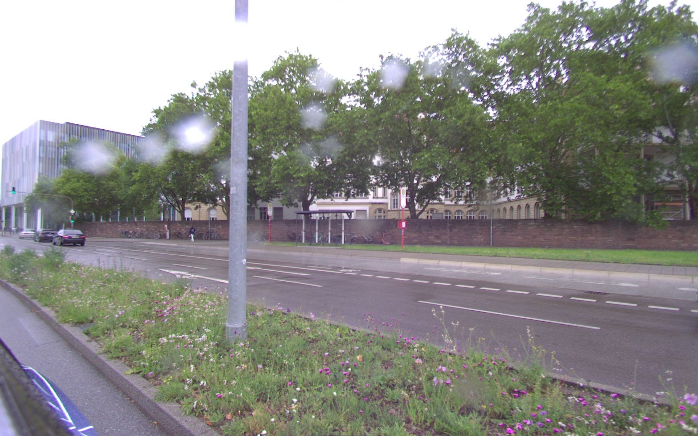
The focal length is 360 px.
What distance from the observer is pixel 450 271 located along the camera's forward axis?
557 inches

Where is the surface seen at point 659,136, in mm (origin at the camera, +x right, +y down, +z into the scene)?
(28655, -7069, 32919)

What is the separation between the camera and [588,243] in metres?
29.1

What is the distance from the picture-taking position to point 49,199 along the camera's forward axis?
173 ft

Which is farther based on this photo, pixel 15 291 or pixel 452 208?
pixel 452 208

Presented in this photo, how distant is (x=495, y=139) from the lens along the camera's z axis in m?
27.4

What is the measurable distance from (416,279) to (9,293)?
10576 mm

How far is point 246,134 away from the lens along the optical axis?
13.5ft

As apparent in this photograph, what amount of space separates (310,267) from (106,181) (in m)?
54.6

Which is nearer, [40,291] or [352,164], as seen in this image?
[40,291]

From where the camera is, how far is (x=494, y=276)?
12152 mm

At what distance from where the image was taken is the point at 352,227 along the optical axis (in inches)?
1344

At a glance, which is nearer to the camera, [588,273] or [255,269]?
[588,273]

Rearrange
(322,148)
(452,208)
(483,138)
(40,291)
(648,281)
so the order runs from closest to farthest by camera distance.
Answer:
(40,291) < (648,281) < (483,138) < (322,148) < (452,208)

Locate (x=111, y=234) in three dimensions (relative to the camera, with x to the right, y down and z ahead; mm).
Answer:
(-33641, 2484, 52666)

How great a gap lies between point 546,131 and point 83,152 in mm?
64774

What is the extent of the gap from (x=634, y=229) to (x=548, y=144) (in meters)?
10.8

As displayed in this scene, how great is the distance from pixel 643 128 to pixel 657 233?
10115 millimetres

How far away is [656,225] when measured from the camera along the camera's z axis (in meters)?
26.1

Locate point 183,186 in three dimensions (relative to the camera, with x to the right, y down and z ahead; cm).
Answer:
(-1679, -308, 3803)

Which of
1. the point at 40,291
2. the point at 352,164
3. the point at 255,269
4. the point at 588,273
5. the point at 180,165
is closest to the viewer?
the point at 40,291

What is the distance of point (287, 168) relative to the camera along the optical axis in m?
29.2

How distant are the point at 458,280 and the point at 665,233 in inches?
1067
